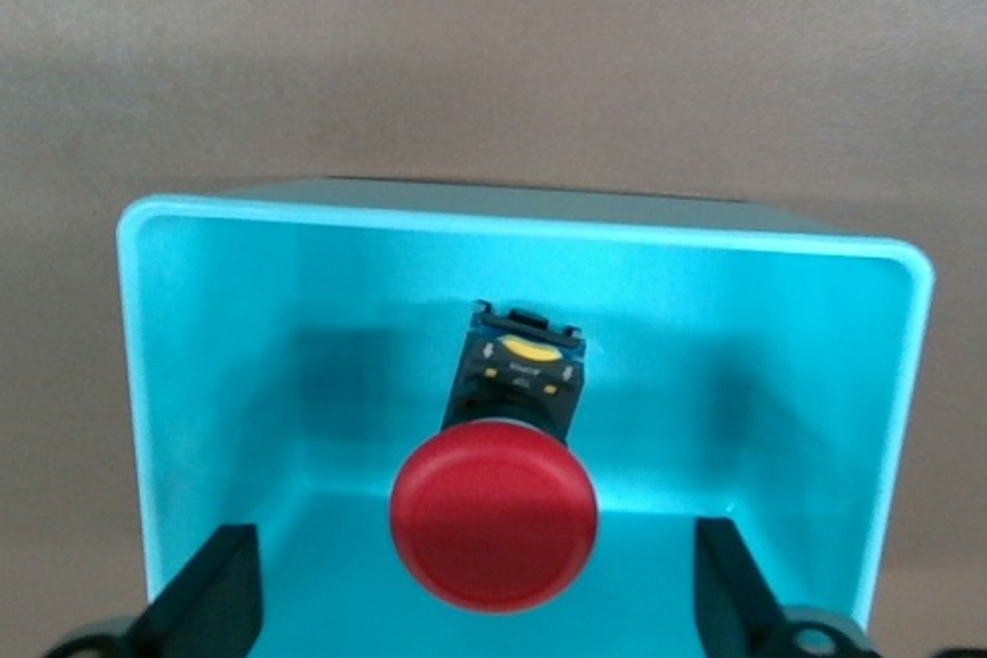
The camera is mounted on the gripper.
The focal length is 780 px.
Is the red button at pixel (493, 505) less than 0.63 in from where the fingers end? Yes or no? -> no
